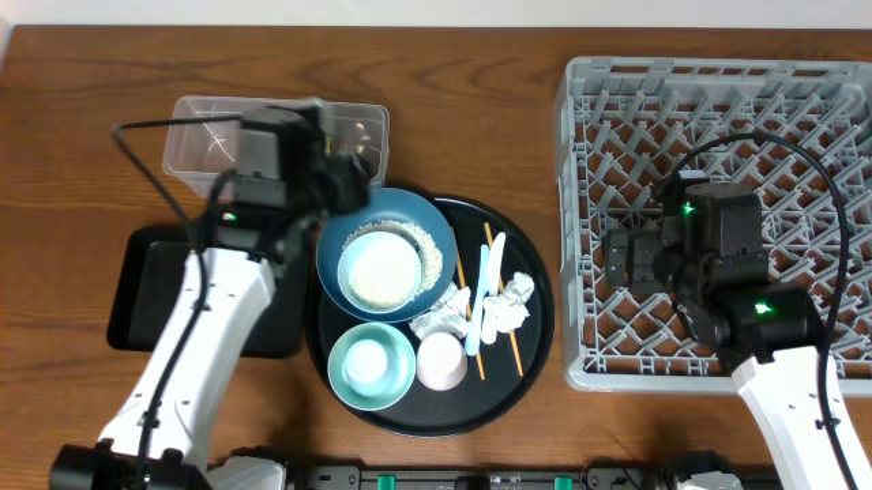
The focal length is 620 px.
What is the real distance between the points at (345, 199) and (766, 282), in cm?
42.5
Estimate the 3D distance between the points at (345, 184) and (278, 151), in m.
0.128
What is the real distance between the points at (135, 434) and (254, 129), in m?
0.273
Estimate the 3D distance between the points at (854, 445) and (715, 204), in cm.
20.8
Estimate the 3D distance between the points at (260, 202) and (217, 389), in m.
0.187
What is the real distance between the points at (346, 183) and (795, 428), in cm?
47.3
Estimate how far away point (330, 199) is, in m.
0.677
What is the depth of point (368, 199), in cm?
71.4
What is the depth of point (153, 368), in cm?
44.9
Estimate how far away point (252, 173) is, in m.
0.572
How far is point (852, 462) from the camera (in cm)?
43.6
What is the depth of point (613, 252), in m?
0.681
